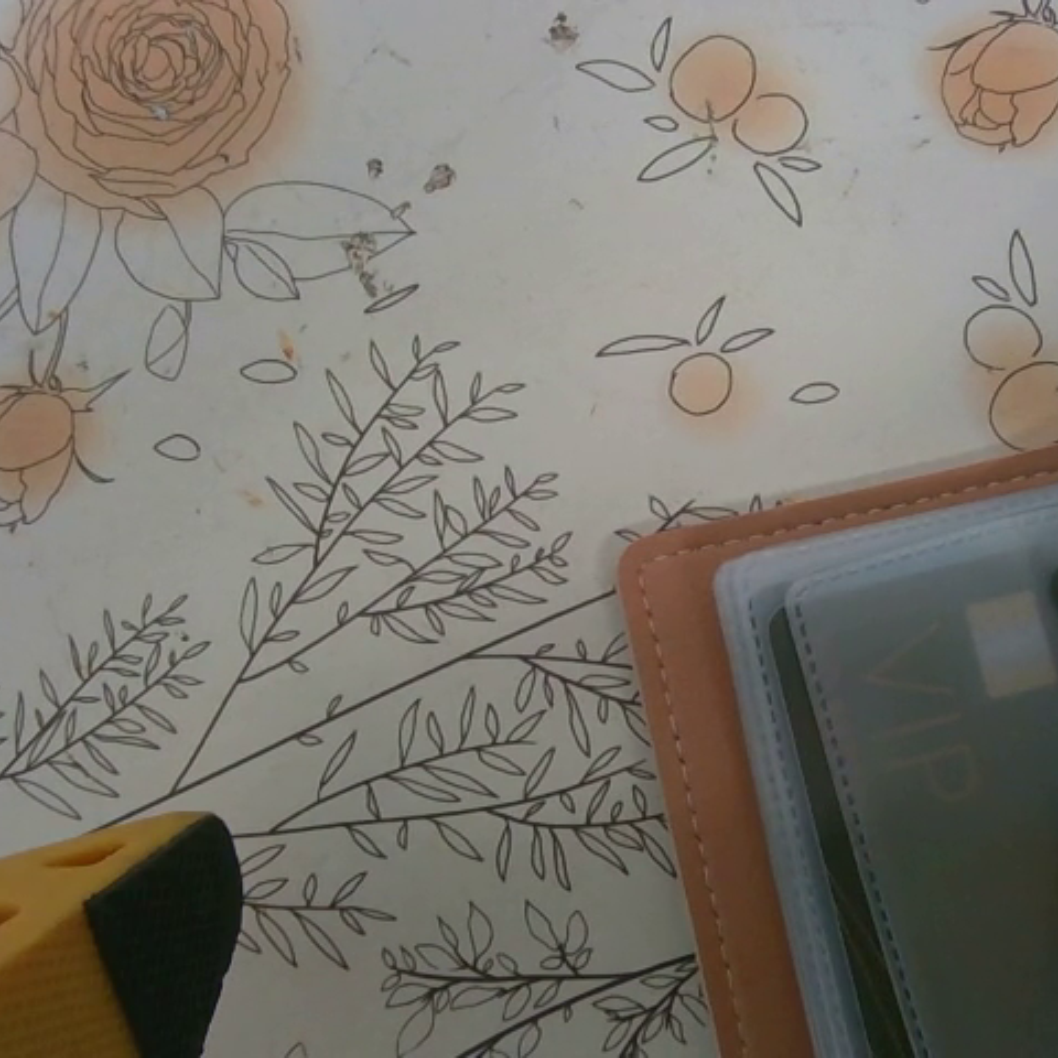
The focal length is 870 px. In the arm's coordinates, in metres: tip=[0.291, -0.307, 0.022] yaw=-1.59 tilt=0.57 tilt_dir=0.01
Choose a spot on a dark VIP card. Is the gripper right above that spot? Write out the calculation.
Dark VIP card: pixel (845, 893)
Spot straight below the gripper: (657, 825)
Offset right in the picture ≈ 0.021 m
Offset up in the picture ≈ -0.007 m
Picture right, in the arm's axes = (cos(yaw), sin(yaw)) = (cos(-1.59), sin(-1.59)) = (-0.019, -1.000)
Picture up, in the arm's axes = (-sin(yaw), cos(yaw)) = (1.000, -0.019)
Move = offset right × picture right + offset up × picture up = 0.021 × (-0.019, -1.000) + (-0.007) × (1.000, -0.019) = (-0.007, -0.021) m
Target = tip + move = (0.291, -0.307) + (-0.007, -0.021) = (0.284, -0.328) m
Distance to move = √((-0.007)² + (-0.021)²) = 0.022 m
Lined up (within 0.02 m)? 0.022 ≥ 0.02, so no
